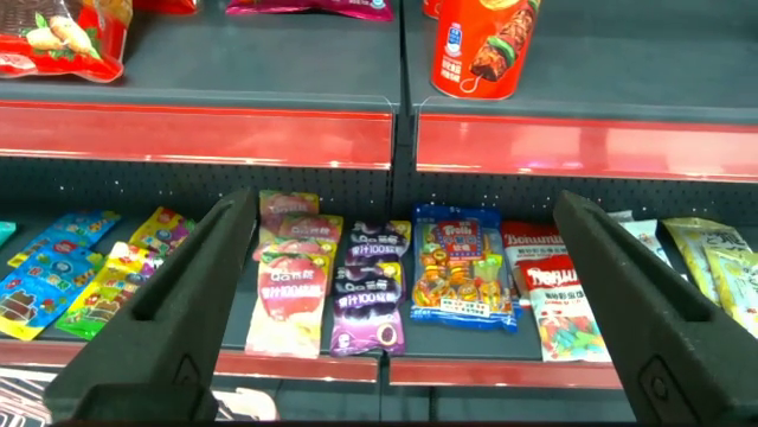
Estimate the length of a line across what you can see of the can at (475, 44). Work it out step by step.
Real size ≈ 6.1 cm
Edges: (436, 39), (526, 52)
Apparent size = √((526 − 436)² + (52 − 39)²) = 91 px
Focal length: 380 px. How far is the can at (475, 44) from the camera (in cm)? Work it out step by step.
Depth = focal length × real size ÷ apparent size = 380 × 6.1 ÷ 91 = 25.5 cm
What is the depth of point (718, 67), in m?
0.31
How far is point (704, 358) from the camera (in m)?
0.07
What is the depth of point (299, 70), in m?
0.30
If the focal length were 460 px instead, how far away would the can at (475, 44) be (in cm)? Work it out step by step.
Depth = focal length × real size ÷ apparent size = 460 × 6.1 ÷ 91 = 30.8 cm
